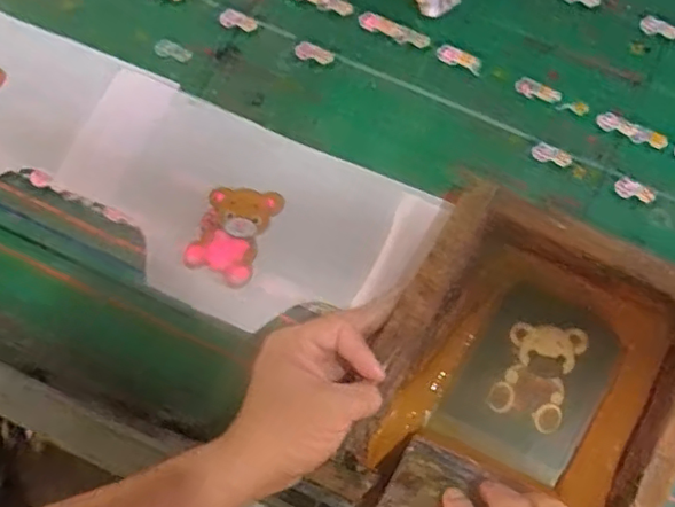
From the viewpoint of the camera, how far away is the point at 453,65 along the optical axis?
23.27 inches

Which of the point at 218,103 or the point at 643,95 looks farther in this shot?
the point at 218,103

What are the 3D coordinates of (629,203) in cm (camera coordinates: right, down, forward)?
(24.7, -4.3, 51.8)

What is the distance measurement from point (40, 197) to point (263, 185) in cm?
19.5

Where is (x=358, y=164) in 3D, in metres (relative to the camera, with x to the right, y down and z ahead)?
(0.021, -0.071, 0.559)

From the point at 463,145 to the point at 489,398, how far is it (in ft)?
0.726

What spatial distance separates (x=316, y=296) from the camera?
21.39 inches

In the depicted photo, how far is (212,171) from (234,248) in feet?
0.230

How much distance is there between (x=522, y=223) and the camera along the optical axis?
1.618 ft

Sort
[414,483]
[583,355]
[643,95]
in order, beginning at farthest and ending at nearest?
1. [643,95]
2. [583,355]
3. [414,483]

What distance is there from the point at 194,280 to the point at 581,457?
34.7 centimetres

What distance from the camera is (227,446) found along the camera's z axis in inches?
16.66

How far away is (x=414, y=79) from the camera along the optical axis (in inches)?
23.36

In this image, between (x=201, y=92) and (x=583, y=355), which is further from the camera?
(x=201, y=92)

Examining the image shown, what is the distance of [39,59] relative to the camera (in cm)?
66.5

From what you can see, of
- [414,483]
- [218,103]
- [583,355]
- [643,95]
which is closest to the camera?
[414,483]

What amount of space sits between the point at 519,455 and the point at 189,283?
1.004ft

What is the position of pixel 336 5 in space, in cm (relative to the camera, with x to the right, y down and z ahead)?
(0.5, -22.0, 63.2)

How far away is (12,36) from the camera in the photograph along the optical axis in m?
0.680

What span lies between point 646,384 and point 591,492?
0.096 m

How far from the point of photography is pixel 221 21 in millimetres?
646

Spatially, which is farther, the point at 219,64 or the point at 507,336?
the point at 219,64

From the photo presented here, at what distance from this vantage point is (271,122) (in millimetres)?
601
